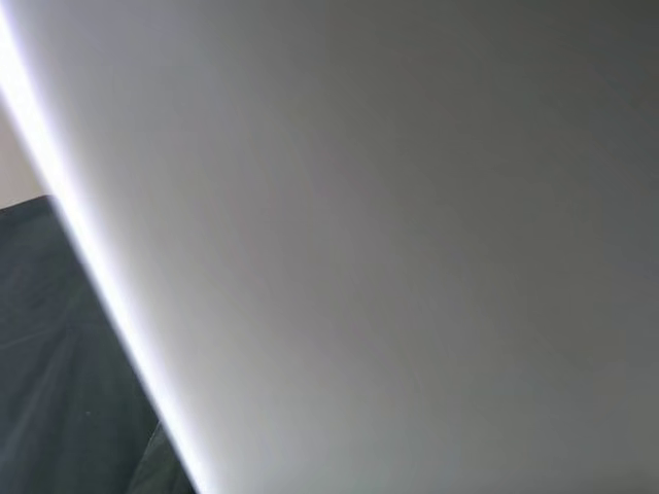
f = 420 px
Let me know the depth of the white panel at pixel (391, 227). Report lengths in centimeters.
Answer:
Approx. 4 centimeters.
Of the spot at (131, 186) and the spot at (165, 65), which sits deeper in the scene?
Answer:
The spot at (131, 186).
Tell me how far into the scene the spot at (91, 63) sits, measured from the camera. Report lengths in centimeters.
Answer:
Approx. 6 centimeters.
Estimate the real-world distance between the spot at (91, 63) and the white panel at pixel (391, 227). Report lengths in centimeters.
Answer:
Approx. 5 centimeters.
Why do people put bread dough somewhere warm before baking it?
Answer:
Warmth helps the yeast make gas, so the dough rises.
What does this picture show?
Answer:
A plain greyish surface very close to the camera fills most of the view, with a bright slanted edge and some dark fabric-like material at the lower left.
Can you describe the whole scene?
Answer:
Most of the view is blocked by a smooth, blurry grey or off-white surface that gets darker toward the upper right. Its left edge is a bright white diagonal strip. Beyond that edge there is dark greenish-grey material that looks like cloth, with a small patch of beige above it.
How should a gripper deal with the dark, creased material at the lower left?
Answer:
It looks soft like cloth, so pinch a fold gently and lift slowly to avoid snagging it.
